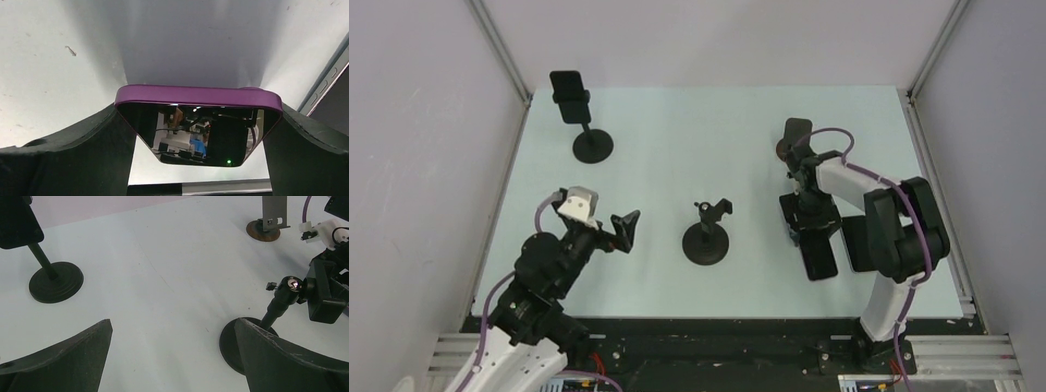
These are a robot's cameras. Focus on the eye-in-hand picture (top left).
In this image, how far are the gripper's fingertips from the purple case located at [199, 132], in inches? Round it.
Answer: Roughly 1 inch
